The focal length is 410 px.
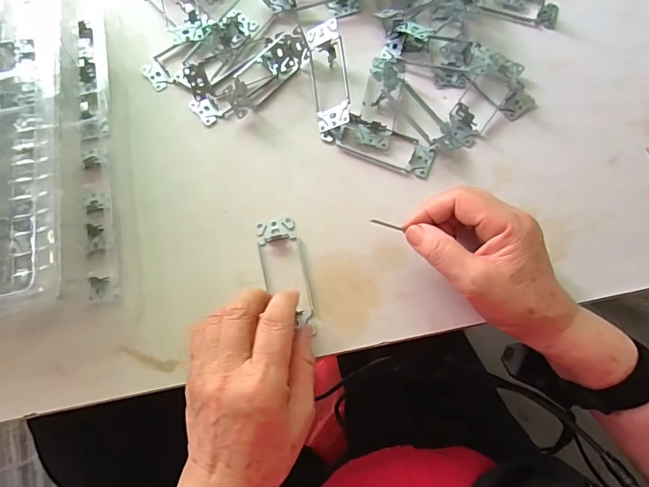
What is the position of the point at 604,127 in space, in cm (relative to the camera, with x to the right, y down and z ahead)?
(27.0, -11.1, 39.8)

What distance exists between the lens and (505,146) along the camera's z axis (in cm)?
39.1

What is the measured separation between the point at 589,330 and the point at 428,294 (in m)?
0.114

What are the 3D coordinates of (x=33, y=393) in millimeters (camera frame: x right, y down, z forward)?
(-229, 117, 315)

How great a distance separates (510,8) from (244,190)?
34.9 cm

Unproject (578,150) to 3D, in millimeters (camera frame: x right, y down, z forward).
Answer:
(240, -88, 391)

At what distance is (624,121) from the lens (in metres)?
0.398

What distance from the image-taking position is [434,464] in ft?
1.231

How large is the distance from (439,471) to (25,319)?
1.226 ft

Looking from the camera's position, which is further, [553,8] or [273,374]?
[553,8]

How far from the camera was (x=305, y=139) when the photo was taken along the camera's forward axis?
388mm

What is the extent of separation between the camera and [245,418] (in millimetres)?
252

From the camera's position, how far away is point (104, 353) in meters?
0.325

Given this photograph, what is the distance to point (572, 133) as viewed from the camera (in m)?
0.395

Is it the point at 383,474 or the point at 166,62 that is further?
the point at 166,62

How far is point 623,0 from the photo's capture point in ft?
1.443

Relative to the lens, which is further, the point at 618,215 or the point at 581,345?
the point at 618,215

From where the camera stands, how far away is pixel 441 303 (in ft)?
1.124

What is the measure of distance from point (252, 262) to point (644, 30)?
464 mm

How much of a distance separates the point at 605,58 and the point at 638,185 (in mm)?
140

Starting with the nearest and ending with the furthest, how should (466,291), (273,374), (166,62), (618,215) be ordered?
1. (273,374)
2. (466,291)
3. (618,215)
4. (166,62)

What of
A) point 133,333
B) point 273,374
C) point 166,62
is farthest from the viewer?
point 166,62

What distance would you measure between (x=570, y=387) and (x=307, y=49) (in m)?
0.381
